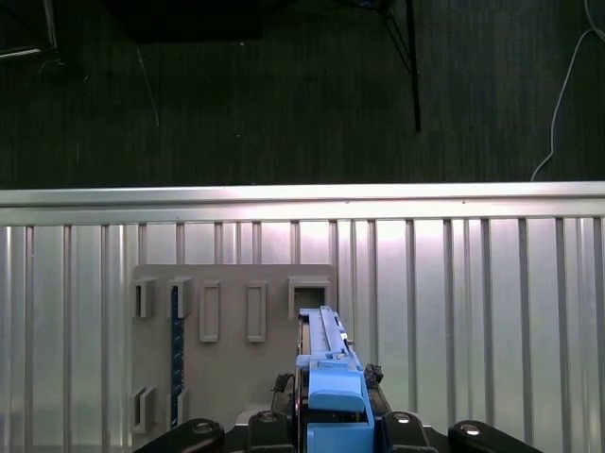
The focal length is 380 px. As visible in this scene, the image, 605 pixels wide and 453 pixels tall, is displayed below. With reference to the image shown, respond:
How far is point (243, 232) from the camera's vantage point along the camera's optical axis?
38.3 centimetres

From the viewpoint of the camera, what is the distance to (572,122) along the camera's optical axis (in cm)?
115.5

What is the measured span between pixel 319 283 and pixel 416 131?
948mm

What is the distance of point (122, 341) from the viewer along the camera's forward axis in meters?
0.38

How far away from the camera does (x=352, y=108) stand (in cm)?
116.5

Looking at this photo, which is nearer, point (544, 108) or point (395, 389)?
point (395, 389)

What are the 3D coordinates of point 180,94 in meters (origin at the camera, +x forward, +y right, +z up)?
(1.185, -0.388, 0.432)

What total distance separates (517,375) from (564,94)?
44.73 inches

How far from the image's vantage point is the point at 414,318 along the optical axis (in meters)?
0.38

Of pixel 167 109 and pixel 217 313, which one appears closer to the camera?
pixel 217 313

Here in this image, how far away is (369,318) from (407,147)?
2.906ft

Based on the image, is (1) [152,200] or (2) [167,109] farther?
(2) [167,109]

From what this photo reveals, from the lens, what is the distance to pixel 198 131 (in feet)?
3.87

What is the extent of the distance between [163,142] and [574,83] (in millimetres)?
1306

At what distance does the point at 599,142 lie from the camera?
115.5cm

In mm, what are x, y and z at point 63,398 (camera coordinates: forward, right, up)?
(377, -243, -172)

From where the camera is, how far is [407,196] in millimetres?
384
